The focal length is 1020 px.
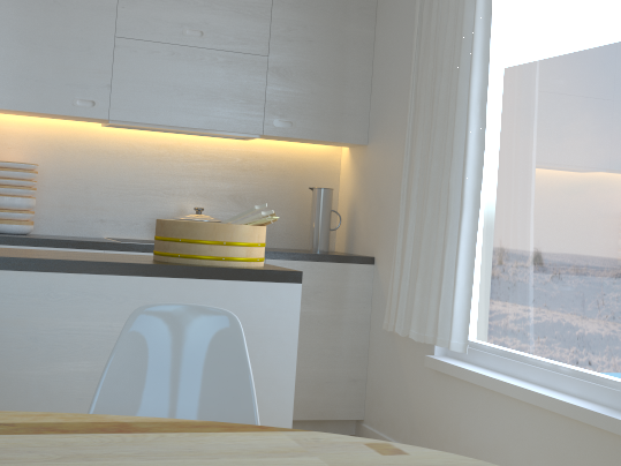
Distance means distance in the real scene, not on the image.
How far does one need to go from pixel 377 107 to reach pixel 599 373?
89.2 inches

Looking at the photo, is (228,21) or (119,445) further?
(228,21)

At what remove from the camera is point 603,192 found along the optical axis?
3.67 metres

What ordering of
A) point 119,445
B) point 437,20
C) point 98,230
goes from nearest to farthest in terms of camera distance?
point 119,445
point 437,20
point 98,230

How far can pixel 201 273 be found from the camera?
10.6ft

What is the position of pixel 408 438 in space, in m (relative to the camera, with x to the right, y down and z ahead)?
(0.47, 0.97, 4.87)

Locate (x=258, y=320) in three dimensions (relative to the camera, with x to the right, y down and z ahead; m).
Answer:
(-0.16, 0.28, 3.29)

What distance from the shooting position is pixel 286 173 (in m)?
5.81

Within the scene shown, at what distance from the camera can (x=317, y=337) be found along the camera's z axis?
5282mm

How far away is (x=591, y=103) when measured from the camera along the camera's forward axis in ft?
12.4

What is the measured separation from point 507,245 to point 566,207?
45 cm

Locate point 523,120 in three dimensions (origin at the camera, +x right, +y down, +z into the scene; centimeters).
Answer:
(89, -47, 421)

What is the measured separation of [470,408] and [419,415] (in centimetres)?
49

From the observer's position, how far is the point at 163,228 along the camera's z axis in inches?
134

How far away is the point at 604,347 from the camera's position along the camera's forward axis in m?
3.62

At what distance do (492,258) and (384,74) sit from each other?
1439mm

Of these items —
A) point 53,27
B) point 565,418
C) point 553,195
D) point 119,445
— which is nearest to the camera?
point 119,445

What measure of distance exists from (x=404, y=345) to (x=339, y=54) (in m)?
1.62

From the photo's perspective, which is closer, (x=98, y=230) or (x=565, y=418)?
(x=565, y=418)

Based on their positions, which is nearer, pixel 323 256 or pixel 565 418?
pixel 565 418

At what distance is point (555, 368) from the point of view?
3.88 meters

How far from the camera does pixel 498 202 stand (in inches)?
172

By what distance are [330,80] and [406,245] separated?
3.88 feet
